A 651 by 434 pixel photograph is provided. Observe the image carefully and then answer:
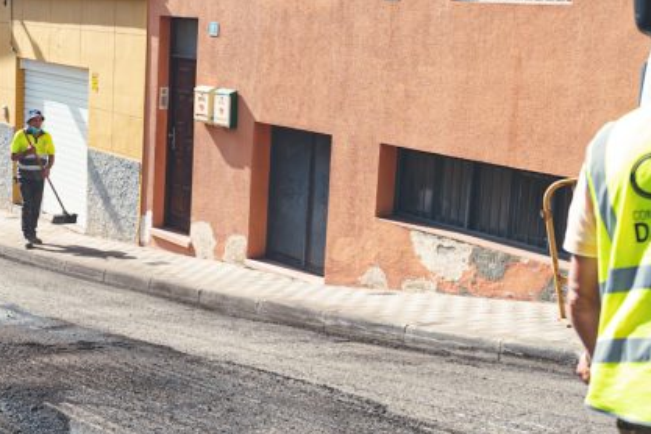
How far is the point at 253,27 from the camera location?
1618cm

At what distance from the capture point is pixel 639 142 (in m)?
3.62

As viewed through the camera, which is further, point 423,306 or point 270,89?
point 270,89

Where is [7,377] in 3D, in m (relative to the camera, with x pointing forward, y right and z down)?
(9.21, -2.19, 1.11)

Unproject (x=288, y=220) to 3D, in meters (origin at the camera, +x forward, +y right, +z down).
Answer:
(16.27, -0.45, 0.05)

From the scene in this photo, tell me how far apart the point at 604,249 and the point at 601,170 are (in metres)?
0.21

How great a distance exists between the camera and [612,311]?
145 inches

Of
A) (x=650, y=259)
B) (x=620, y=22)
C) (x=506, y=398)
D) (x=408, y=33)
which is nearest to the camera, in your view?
(x=650, y=259)

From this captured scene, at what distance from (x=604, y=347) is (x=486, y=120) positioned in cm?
948

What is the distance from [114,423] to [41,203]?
11492 millimetres

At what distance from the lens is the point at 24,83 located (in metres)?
21.9

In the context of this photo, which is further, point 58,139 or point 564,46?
point 58,139

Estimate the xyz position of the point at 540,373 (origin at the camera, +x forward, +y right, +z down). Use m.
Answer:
(10.27, 1.58, 1.16)

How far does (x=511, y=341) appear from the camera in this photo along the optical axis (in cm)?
1093

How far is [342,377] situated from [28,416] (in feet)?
8.33

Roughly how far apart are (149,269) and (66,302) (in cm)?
229

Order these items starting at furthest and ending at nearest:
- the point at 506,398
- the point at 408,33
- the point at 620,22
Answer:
1. the point at 408,33
2. the point at 620,22
3. the point at 506,398

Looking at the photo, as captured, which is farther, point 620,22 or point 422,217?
point 422,217

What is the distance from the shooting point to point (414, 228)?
14.0 meters

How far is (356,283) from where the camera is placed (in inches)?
581

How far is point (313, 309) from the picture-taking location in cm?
1291

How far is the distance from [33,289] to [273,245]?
10.5 ft

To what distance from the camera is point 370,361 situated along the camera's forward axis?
10.6 metres
